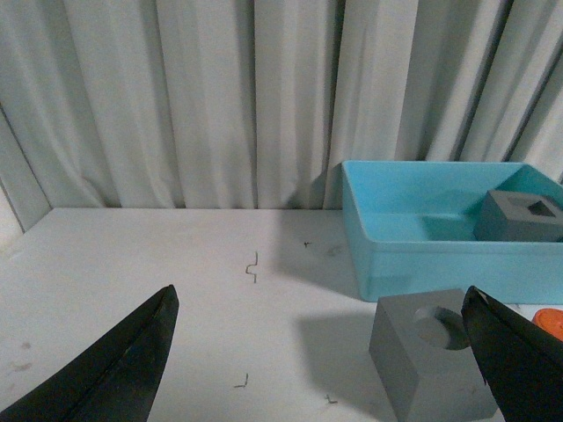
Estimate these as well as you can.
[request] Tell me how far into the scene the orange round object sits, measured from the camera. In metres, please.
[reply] Roughly 0.329 m.
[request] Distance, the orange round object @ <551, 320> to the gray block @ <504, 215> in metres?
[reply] Close to 0.191 m.
